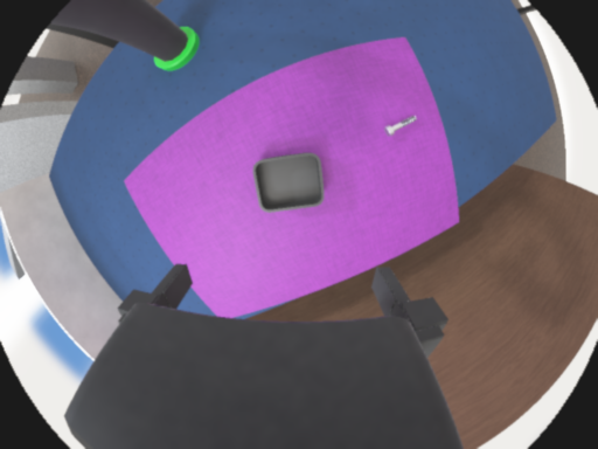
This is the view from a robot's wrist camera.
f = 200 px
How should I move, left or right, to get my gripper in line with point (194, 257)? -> Left
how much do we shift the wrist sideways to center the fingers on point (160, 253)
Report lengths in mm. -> Left by 301 mm
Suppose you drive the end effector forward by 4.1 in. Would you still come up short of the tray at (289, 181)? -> Yes
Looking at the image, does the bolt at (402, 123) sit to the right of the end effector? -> Yes
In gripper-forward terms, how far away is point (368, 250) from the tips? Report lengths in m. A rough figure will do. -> About 0.25 m
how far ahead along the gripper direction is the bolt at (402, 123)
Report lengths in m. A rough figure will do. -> About 0.24 m
